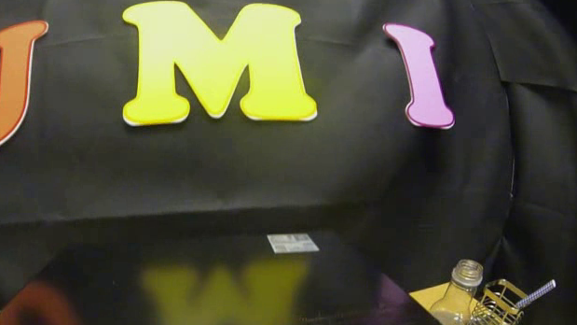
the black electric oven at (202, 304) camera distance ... 15.9 centimetres.
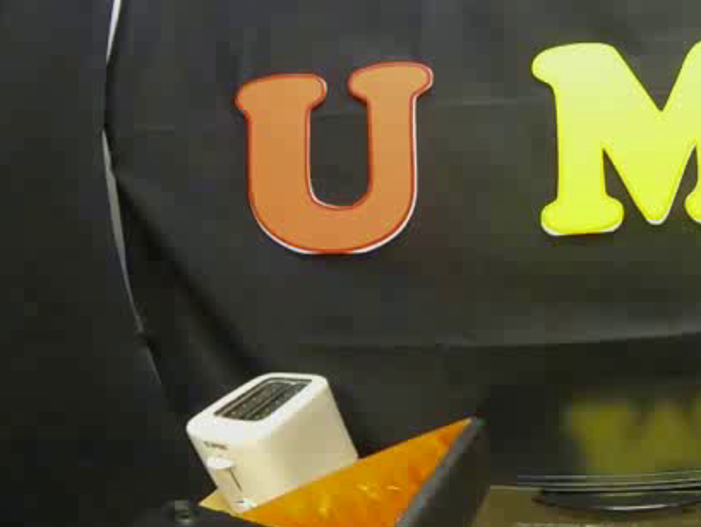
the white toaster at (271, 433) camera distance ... 57.1 centimetres.
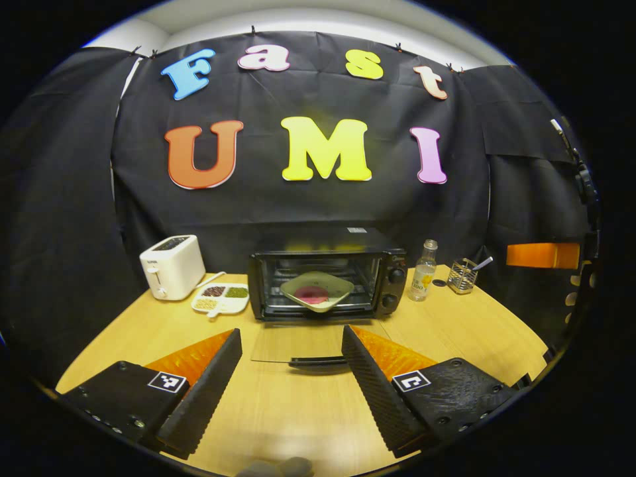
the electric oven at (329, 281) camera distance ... 49.4 centimetres.
